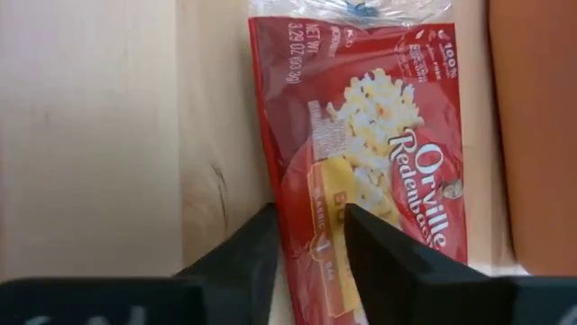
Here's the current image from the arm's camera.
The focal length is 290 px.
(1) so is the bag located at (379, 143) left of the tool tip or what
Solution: No.
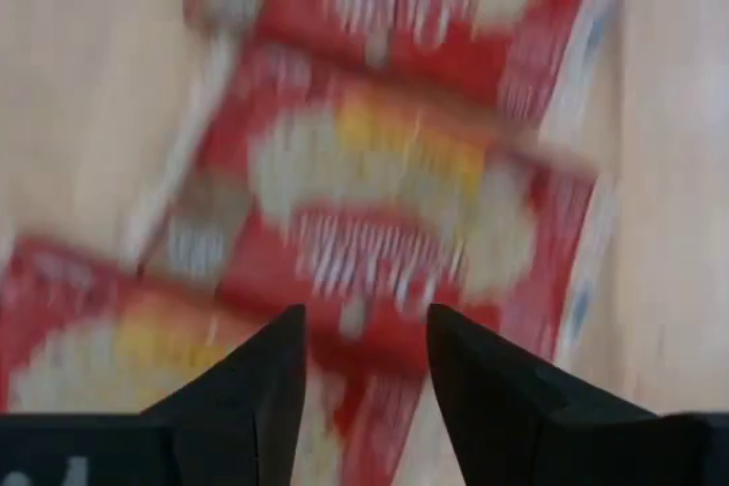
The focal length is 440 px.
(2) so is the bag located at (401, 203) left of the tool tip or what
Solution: No.
